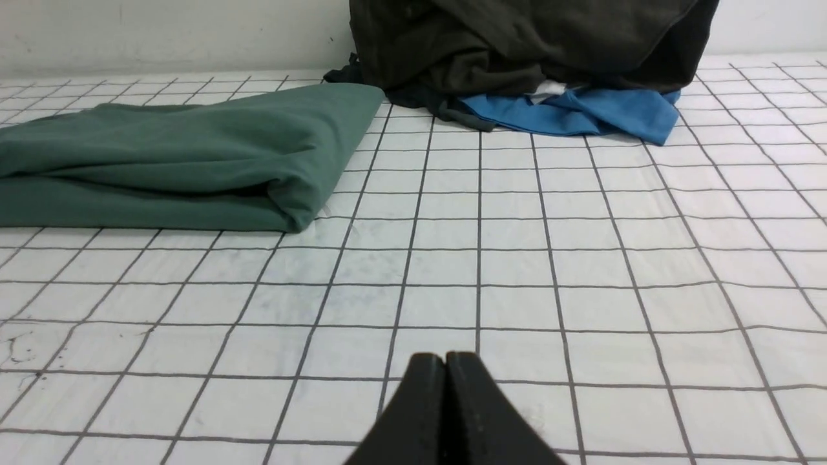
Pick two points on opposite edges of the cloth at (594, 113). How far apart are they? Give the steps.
True size ≈ 19.5 cm
Endpoints: (467, 105), (676, 119)
Apparent size = sqrt((676 - 467)^2 + (119 - 105)^2) = 209 px
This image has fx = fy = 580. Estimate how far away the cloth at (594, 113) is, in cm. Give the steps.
Distance from the camera = focal length * true size / apparent size = 580 * 19.5 / 209 = 54.1 cm
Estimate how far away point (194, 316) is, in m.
0.362
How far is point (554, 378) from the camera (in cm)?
30.4
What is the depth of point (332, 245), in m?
0.417
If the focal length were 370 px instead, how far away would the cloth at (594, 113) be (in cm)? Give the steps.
Distance from the camera = focal length * true size / apparent size = 370 * 19.5 / 209 = 34.5 cm
